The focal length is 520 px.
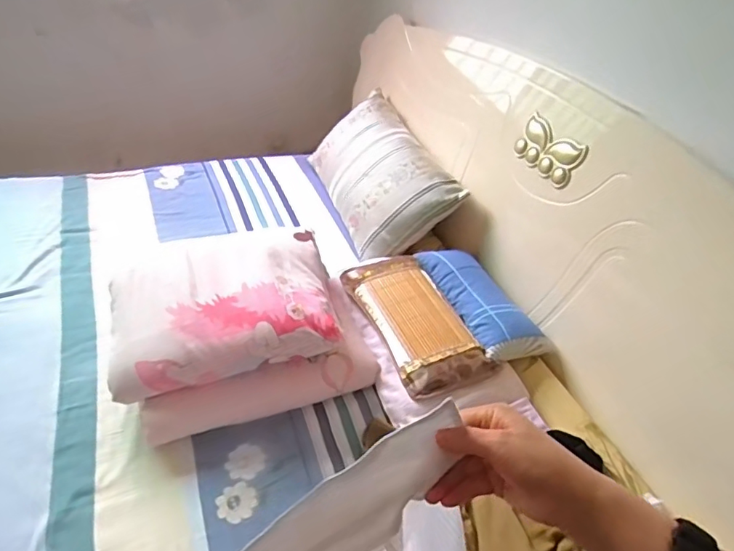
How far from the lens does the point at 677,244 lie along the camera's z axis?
3.162 ft

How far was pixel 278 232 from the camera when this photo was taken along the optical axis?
4.290ft

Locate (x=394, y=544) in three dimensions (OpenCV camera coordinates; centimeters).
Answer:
(2.2, 21.0, 40.6)

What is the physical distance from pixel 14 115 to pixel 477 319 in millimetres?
2122

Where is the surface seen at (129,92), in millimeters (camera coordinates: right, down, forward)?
(-1045, -805, 2286)

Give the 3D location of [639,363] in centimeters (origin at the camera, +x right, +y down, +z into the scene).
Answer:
(58.9, 18.9, 112.1)

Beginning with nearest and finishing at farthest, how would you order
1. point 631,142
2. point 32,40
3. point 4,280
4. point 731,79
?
point 731,79, point 631,142, point 4,280, point 32,40

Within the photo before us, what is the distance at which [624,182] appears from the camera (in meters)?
1.061

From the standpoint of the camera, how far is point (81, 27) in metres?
2.079

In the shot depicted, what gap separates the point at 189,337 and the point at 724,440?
1.058m

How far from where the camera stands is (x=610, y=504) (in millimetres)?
348

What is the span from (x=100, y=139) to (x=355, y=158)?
133.7 centimetres

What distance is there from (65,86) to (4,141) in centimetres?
35.0

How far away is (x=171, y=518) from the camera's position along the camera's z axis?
923 millimetres

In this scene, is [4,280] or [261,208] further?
[261,208]

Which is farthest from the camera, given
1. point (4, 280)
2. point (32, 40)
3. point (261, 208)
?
point (32, 40)

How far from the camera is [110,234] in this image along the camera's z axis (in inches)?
59.63

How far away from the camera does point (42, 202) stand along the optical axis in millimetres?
1568

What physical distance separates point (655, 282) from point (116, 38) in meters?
2.195

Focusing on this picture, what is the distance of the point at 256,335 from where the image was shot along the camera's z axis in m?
1.013

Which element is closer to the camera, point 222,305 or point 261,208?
point 222,305

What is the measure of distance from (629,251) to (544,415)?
39.8 centimetres

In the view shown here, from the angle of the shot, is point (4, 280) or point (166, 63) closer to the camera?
point (4, 280)
